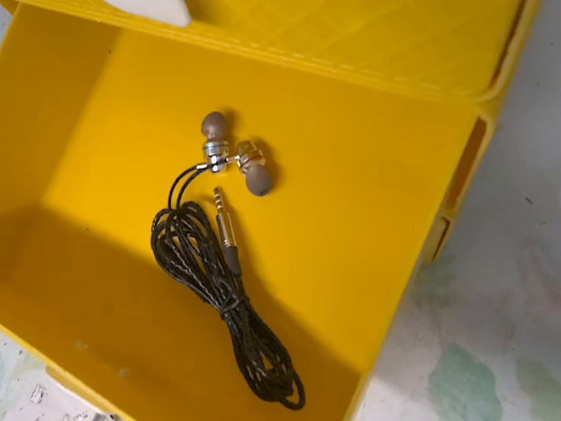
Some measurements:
### From where the camera stands, is pixel (461, 266) or pixel (238, 104) closer?
Pretty sure it's pixel (238, 104).

### what depth is pixel (61, 98) at
22.9 cm, roughly.

### If I'm looking through this camera, how far away is pixel (47, 412)?
It's about 28.4 cm away.

